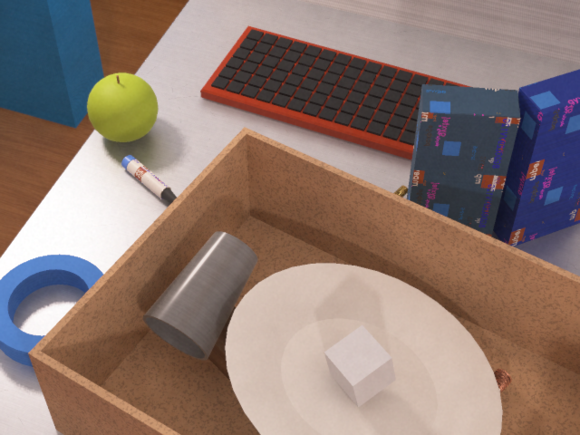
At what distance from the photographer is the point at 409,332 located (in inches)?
33.90

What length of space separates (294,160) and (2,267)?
0.312 meters

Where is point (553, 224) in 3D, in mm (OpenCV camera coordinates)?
(265, 7, 978)

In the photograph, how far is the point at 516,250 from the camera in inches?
32.32

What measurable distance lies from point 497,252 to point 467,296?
77mm

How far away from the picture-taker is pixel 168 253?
87.5 cm

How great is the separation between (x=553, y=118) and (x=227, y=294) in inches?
12.68

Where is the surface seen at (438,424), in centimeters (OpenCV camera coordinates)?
(12.2, 17.0, 79.7)

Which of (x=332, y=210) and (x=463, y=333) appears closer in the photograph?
(x=463, y=333)

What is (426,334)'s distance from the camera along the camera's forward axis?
86.1 cm

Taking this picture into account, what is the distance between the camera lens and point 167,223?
850mm

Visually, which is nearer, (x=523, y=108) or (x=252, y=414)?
(x=252, y=414)

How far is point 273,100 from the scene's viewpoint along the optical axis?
109.7 cm

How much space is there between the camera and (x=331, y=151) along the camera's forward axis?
1.067 m

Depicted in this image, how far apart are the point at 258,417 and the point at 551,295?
0.277 metres

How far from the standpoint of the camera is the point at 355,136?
3.497 feet
